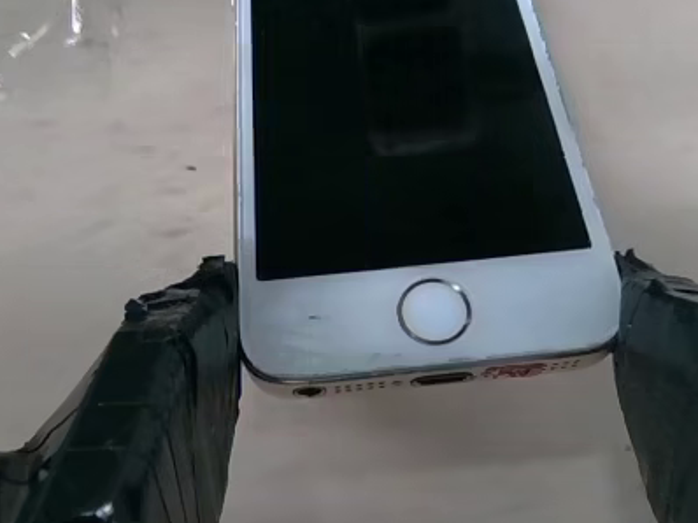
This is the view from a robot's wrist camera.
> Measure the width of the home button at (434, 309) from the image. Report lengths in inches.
0.4in
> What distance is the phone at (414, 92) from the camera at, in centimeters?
11.8cm
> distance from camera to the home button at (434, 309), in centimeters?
9.7cm
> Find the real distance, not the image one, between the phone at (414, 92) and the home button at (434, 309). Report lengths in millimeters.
41mm
